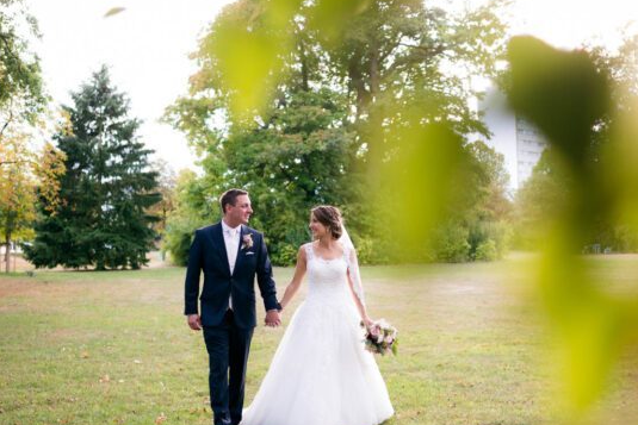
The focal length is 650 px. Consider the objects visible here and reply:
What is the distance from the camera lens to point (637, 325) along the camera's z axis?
1.85 ft

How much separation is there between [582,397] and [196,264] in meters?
4.94

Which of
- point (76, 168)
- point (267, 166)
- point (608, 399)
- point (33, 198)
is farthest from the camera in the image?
point (76, 168)

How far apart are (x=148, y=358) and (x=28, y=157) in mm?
17897

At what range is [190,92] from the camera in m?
0.90

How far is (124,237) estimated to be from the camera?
37277mm

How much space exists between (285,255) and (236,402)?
3113 mm

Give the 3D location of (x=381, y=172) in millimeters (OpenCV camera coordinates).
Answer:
(64, -41, 664)

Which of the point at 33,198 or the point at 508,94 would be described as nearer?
the point at 508,94

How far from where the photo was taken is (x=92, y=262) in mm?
37548

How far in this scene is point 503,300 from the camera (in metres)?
0.63

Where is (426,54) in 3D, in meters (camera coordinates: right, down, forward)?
(0.13, -0.20, 0.81)

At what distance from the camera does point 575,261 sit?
0.56 m

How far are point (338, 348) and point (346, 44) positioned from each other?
16.5 ft

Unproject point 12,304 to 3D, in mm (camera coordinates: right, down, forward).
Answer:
(-7706, 2321, 16482)

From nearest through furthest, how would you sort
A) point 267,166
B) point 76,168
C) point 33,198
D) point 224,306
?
point 267,166 → point 224,306 → point 33,198 → point 76,168

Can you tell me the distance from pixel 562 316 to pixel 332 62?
0.56 m

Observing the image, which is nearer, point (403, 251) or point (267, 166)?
point (403, 251)

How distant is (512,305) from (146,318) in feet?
45.6

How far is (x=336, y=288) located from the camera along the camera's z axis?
19.2ft

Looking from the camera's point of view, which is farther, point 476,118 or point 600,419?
point 600,419

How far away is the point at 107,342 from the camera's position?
1083 centimetres

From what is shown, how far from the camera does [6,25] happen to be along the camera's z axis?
13023mm
